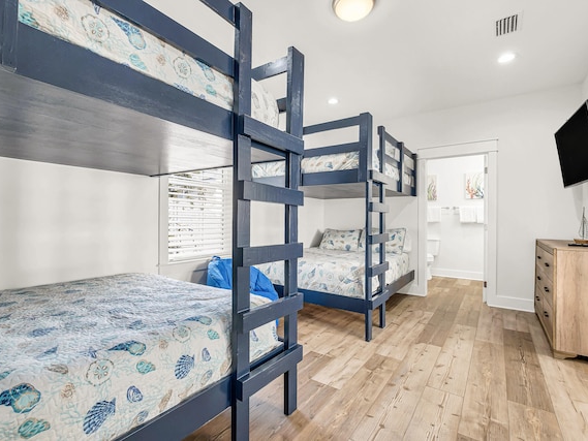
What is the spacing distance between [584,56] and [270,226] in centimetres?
345

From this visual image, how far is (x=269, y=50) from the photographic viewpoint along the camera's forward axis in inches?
101

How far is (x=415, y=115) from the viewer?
4072 mm

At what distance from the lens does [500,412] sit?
1.59m

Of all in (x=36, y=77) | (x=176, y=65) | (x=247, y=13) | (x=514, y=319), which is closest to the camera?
(x=36, y=77)

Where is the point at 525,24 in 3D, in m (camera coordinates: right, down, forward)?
(1.72, -1.46, 2.21)

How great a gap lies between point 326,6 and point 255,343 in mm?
2157

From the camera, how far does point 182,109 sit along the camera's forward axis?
101 centimetres

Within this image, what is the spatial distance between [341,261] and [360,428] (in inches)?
68.5

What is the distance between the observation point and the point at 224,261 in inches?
109

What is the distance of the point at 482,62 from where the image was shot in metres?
2.72

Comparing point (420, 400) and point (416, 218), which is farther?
point (416, 218)

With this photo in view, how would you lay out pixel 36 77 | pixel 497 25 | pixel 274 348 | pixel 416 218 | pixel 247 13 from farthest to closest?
pixel 416 218 > pixel 497 25 > pixel 274 348 > pixel 247 13 > pixel 36 77

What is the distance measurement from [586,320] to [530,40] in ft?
7.22

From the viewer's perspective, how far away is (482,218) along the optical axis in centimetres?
508

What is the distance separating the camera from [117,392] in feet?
2.77

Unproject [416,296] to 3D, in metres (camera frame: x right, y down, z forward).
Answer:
(1.68, 1.05, 4.05)

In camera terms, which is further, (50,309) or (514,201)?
(514,201)

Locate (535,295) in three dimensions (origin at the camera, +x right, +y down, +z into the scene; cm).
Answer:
(267, 83, 328)

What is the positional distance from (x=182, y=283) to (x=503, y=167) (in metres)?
3.77

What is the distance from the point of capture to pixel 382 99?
3.58m

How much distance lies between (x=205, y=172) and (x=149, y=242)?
0.93 m

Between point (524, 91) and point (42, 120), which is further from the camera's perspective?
point (524, 91)
